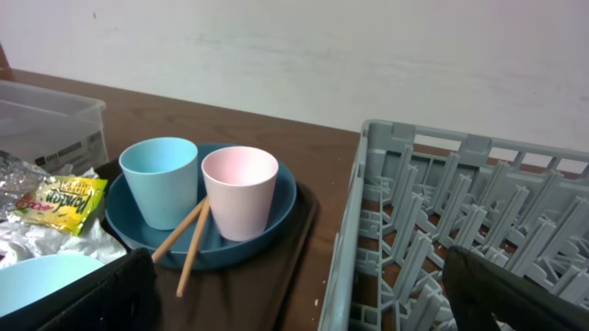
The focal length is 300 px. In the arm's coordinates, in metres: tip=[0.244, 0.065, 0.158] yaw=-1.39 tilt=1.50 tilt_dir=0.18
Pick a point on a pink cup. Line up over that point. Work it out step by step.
Pink cup: pixel (240, 168)
Where the gripper would land: below the image
Error right in the image ~ -0.053 m
Error up in the image ~ 0.219 m
Image right, in the arm's axes = (cos(yaw), sin(yaw)) = (cos(-1.39), sin(-1.39)) = (0.180, -0.984)
Image up, in the arm's axes = (-sin(yaw), cos(yaw)) = (0.984, 0.180)
Move = error right * image right + error up * image up = -0.053 * (0.180, -0.984) + 0.219 * (0.984, 0.180) = (0.206, 0.092) m
Target = tip + move = (0.244, 0.065) + (0.206, 0.092) = (0.450, 0.157) m
Distance to move = sqrt(0.206**2 + 0.092**2) = 0.226 m
Lined up already (within 0.02 m)? 0.226 >= 0.02, so no
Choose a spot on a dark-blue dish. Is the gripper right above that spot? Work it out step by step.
Dark-blue dish: pixel (222, 252)
Where the gripper would land: below the image
Error right in the image ~ -0.057 m
Error up in the image ~ 0.129 m
Image right, in the arm's axes = (cos(yaw), sin(yaw)) = (cos(-1.39), sin(-1.39)) = (0.180, -0.984)
Image up, in the arm's axes = (-sin(yaw), cos(yaw)) = (0.984, 0.180)
Move = error right * image right + error up * image up = -0.057 * (0.180, -0.984) + 0.129 * (0.984, 0.180) = (0.117, 0.079) m
Target = tip + move = (0.244, 0.065) + (0.117, 0.079) = (0.361, 0.144) m
Distance to move = sqrt(0.117**2 + 0.079**2) = 0.141 m
Lined up (within 0.02 m)? 0.141 >= 0.02, so no
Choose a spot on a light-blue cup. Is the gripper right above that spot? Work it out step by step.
Light-blue cup: pixel (158, 162)
Where the gripper would land: below the image
Error right in the image ~ -0.146 m
Error up in the image ~ 0.226 m
Image right, in the arm's axes = (cos(yaw), sin(yaw)) = (cos(-1.39), sin(-1.39)) = (0.180, -0.984)
Image up, in the arm's axes = (-sin(yaw), cos(yaw)) = (0.984, 0.180)
Move = error right * image right + error up * image up = -0.146 * (0.180, -0.984) + 0.226 * (0.984, 0.180) = (0.196, 0.184) m
Target = tip + move = (0.244, 0.065) + (0.196, 0.184) = (0.440, 0.249) m
Distance to move = sqrt(0.196**2 + 0.184**2) = 0.269 m
Lined up (within 0.02 m)? 0.269 >= 0.02, so no
